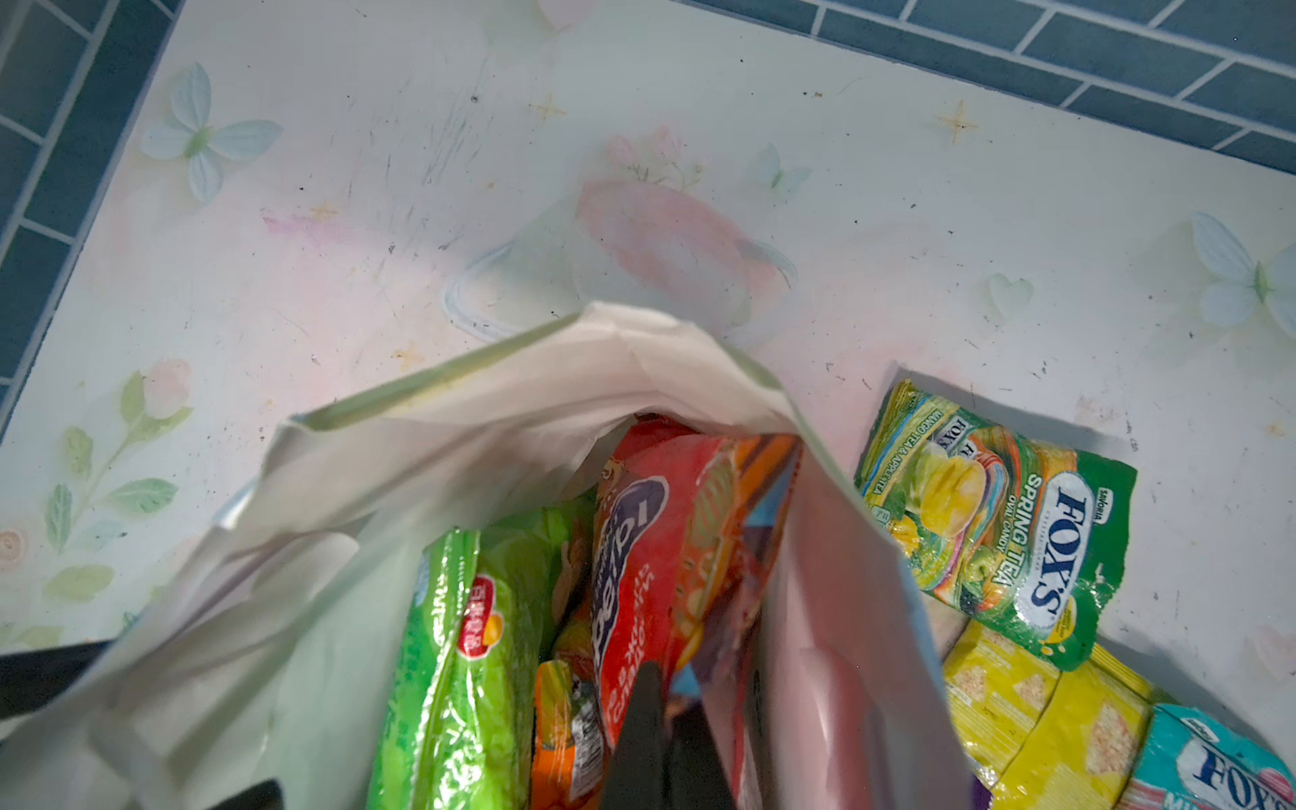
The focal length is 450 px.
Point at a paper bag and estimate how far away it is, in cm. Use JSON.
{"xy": [857, 730], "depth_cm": 6.5}
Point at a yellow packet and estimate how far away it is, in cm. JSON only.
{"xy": [1068, 771], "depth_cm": 28.3}
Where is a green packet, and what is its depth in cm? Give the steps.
Pixel: (1001, 510)
Endpoints: (956, 608), (1023, 436)
Span in the image = sqrt((1023 - 956)^2 + (608 - 436)^2) = 185 px
Actual span: about 11.7 cm
Depth = focal length * actual span / span in the image = 450 * 11.7 / 185 = 28.5 cm
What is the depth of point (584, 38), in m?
0.39
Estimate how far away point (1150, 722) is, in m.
0.29
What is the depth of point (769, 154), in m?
0.37
